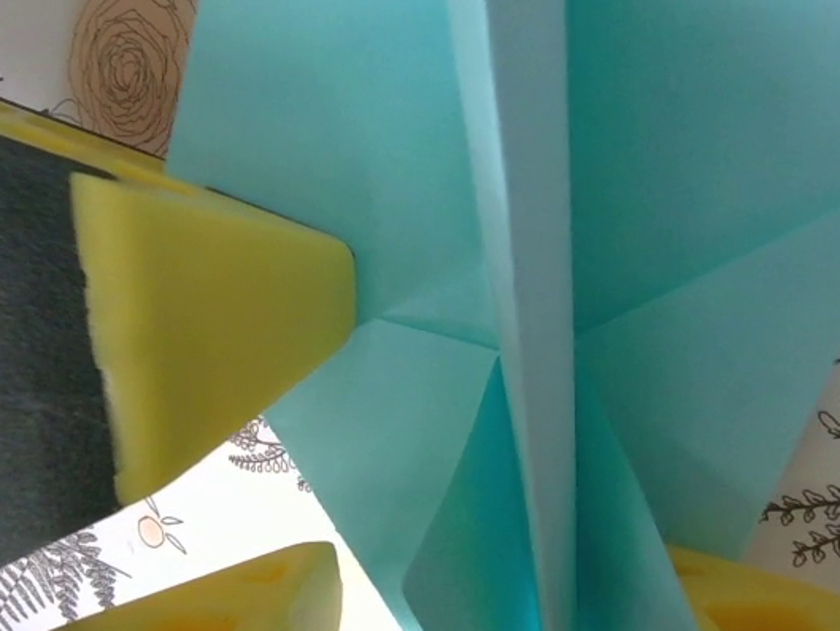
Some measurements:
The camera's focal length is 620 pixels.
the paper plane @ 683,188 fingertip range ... 0.06 m.
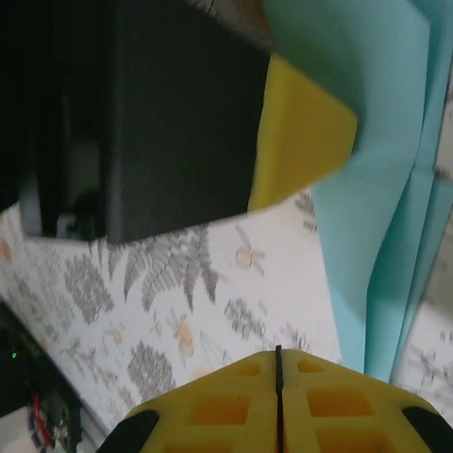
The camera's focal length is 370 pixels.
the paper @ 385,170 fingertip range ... 0.06 m.
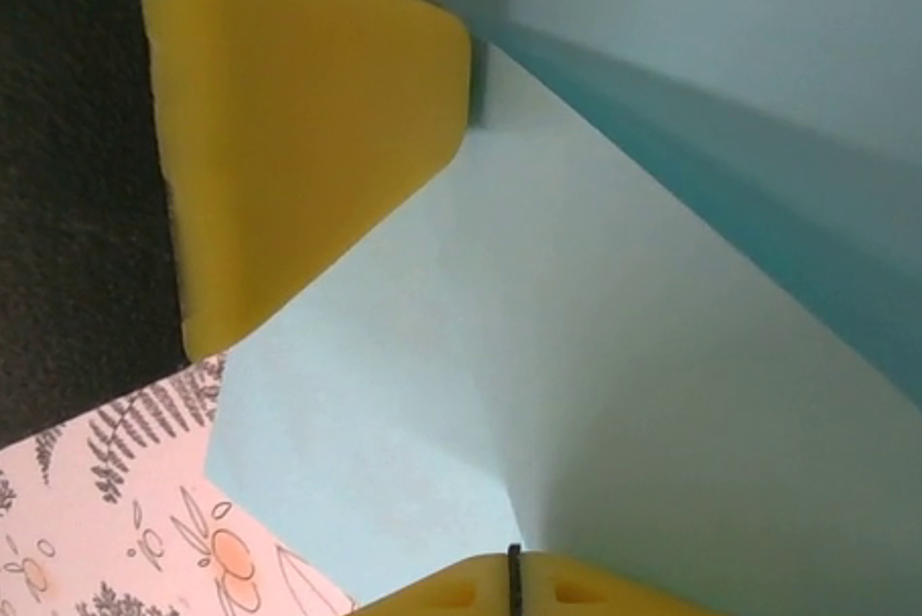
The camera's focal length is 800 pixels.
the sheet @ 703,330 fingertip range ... 0.04 m.
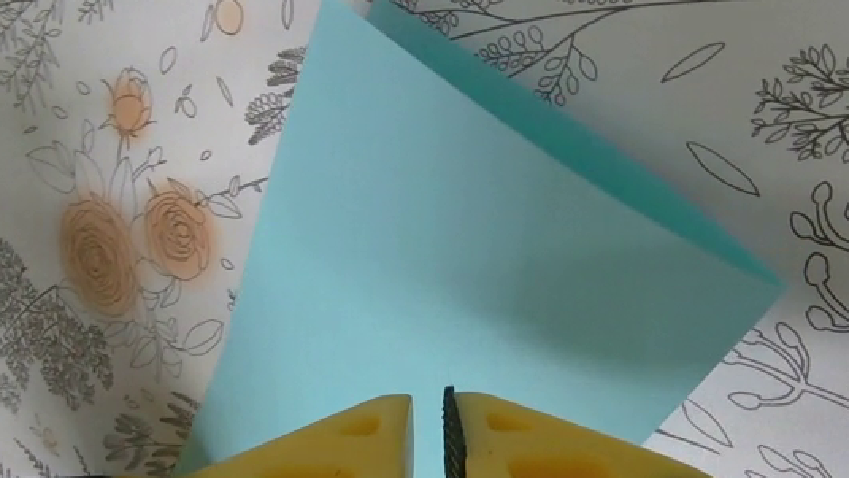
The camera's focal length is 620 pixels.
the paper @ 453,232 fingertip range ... 0.04 m.
